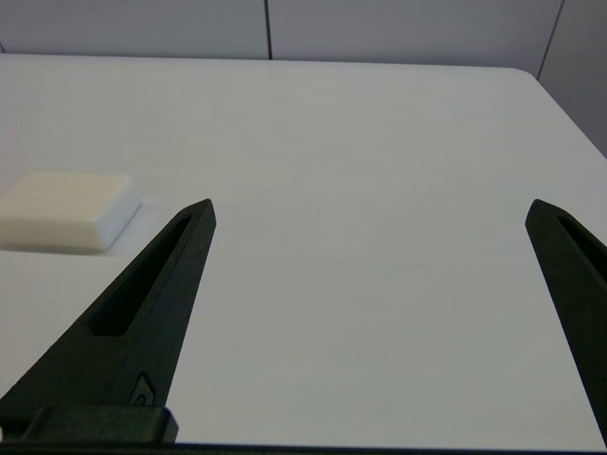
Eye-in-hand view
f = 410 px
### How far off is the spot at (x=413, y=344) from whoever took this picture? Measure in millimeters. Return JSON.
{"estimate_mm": 260}

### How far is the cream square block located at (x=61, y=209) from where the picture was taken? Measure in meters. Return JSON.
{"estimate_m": 0.326}

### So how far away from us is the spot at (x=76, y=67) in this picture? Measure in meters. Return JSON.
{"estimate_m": 0.610}

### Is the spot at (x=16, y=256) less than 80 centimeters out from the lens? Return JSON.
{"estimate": true}

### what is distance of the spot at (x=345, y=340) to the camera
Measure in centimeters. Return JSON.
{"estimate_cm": 26.6}

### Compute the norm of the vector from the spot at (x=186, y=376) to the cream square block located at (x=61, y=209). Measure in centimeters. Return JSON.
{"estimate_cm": 17.1}

